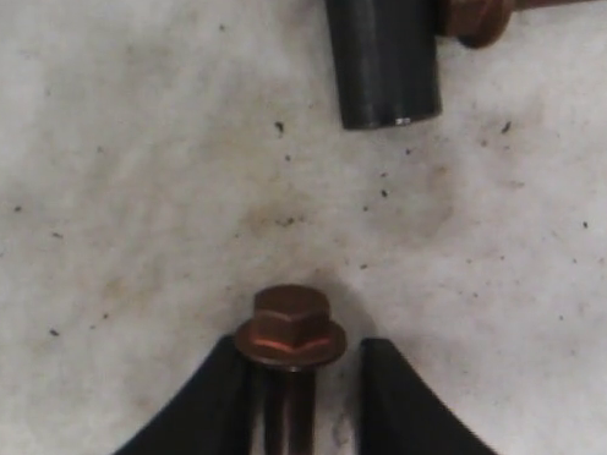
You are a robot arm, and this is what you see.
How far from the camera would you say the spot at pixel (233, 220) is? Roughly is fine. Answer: 11 cm
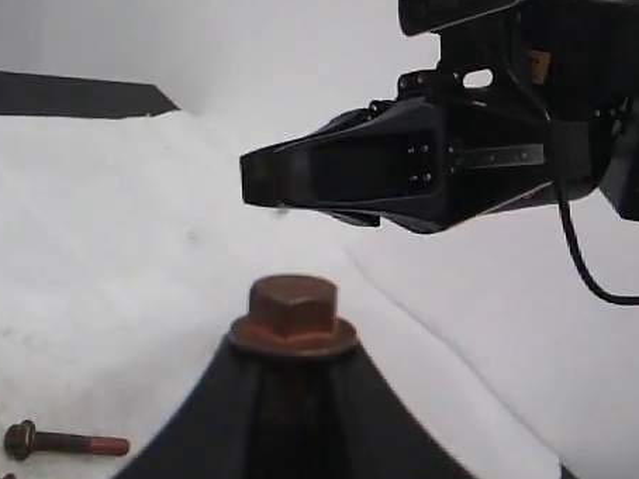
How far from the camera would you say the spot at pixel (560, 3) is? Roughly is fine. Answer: 31 cm
